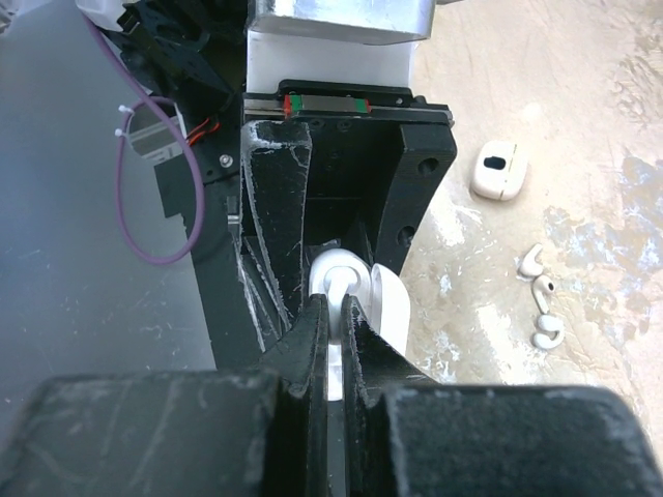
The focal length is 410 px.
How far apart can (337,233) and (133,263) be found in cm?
31.1

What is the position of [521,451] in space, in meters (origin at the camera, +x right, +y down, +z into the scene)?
(0.014, 0.015, 0.030)

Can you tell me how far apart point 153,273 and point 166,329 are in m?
0.060

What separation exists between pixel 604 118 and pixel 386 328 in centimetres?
35.3

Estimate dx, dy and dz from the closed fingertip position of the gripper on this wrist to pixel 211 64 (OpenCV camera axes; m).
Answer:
(-0.073, -0.128, 0.084)

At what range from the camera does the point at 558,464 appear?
0.030 meters

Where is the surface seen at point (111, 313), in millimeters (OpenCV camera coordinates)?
(-232, 59, 411)

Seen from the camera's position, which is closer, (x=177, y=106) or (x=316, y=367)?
(x=316, y=367)

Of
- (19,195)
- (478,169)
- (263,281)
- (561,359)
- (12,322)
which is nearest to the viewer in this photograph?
(263,281)

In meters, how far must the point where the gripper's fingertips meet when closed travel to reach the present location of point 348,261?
0.019

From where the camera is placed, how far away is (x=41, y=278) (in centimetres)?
43.7

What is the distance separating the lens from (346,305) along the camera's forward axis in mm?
128

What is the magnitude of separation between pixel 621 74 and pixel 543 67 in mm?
69

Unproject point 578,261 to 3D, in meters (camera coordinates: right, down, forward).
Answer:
(0.205, 0.006, 0.348)

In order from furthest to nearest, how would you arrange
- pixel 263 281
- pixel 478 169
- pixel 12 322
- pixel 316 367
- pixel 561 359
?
pixel 12 322 > pixel 478 169 > pixel 561 359 > pixel 263 281 > pixel 316 367

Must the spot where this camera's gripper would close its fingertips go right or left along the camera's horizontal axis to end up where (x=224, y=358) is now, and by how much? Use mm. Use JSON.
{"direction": "left", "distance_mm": 106}

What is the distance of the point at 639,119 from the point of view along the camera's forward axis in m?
0.368

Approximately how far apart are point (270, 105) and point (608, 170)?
0.347 meters

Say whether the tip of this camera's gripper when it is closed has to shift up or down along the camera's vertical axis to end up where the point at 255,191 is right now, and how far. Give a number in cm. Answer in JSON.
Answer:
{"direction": "up", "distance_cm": 4.0}

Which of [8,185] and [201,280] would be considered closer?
[201,280]

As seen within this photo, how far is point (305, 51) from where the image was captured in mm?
130

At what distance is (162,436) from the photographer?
3.1 centimetres

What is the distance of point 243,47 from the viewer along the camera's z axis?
0.235 m

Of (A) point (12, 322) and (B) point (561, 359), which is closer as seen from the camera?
(B) point (561, 359)

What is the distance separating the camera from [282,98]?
0.140 metres

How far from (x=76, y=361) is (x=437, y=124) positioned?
1.395ft

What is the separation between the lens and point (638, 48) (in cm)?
38.5
